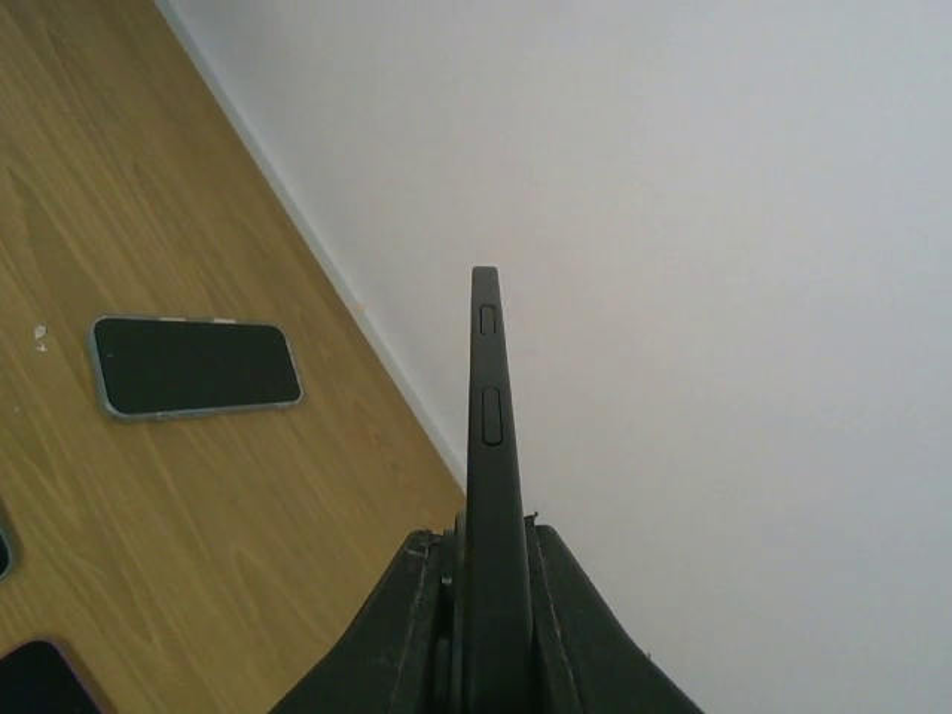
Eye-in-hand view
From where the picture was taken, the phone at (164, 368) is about 16 in away.
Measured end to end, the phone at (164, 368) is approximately 6 in.
